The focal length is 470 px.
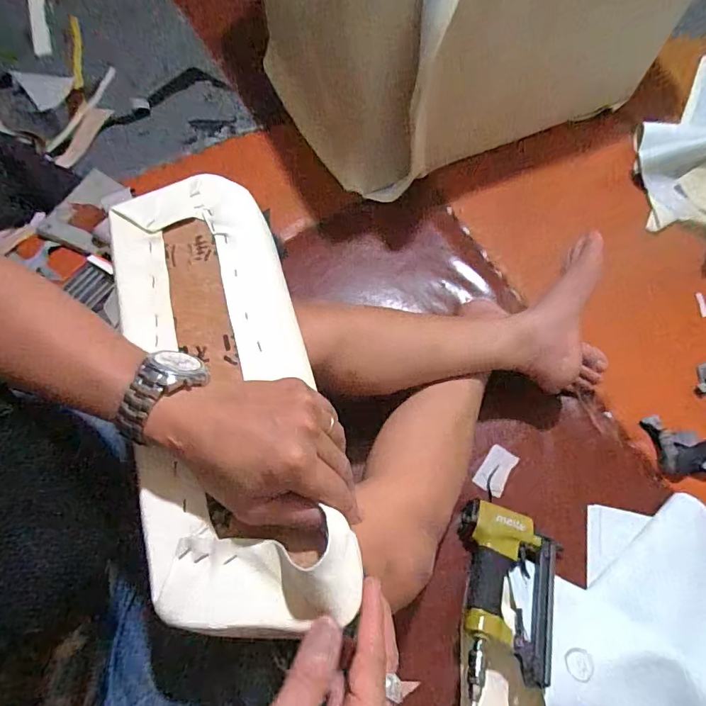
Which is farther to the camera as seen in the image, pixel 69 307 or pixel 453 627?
pixel 453 627

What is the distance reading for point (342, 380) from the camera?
0.60m

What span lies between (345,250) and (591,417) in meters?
0.50

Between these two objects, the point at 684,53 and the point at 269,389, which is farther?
the point at 684,53

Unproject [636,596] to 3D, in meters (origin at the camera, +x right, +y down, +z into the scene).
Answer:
(0.374, 0.322, 0.615)

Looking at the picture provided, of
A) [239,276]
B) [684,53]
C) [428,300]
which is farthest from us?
[684,53]

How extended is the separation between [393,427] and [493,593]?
271 mm

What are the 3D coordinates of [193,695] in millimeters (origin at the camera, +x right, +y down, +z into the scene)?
(-128, 274, 373)

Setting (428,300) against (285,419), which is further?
(428,300)

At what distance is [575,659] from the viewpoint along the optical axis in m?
0.56

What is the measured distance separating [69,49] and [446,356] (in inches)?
39.72

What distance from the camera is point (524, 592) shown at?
0.61 meters

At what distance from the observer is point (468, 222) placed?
0.88m

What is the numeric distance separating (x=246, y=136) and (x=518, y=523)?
0.85 m

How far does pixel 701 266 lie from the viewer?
33.07 inches

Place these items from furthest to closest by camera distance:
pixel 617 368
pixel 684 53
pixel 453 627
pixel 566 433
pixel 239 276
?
pixel 684 53, pixel 617 368, pixel 566 433, pixel 453 627, pixel 239 276

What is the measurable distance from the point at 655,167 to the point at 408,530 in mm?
871

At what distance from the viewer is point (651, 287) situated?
0.88 m

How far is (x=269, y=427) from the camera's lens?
0.30 metres

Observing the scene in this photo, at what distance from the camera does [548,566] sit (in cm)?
63.0

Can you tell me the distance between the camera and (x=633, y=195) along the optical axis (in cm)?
90.8

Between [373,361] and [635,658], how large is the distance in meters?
0.48

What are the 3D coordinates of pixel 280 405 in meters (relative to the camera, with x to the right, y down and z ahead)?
(-0.049, 0.035, 0.313)
